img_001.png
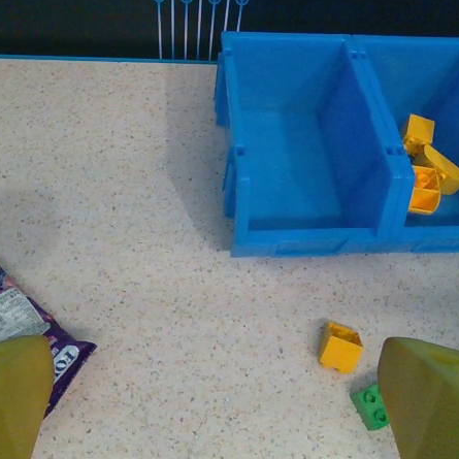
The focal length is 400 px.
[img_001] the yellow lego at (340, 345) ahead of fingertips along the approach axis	20.4 cm
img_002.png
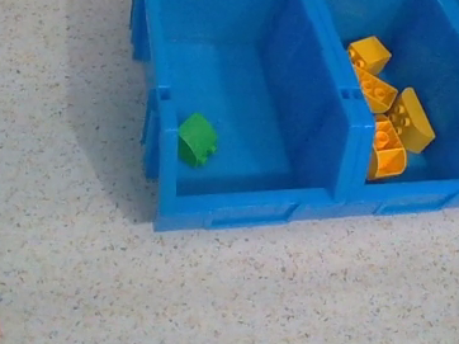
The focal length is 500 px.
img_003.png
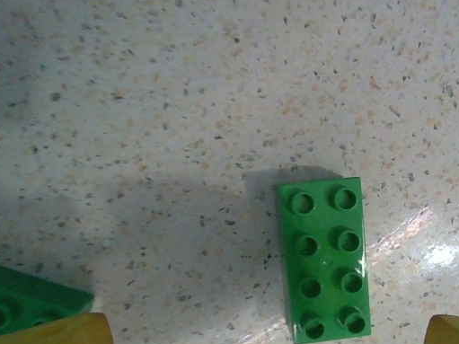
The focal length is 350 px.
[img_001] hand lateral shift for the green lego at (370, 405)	right by 13.8 cm
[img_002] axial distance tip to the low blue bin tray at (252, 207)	24.6 cm
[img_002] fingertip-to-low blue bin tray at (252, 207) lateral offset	right by 1.4 cm
